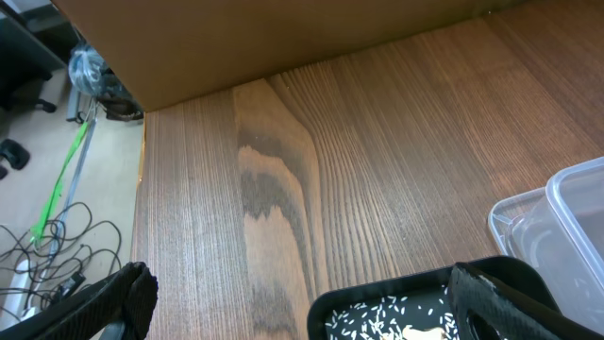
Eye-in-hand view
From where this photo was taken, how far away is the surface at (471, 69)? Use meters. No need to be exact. 0.39m
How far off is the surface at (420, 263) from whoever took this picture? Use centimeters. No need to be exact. 29cm
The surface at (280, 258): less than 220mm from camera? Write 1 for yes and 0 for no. 0
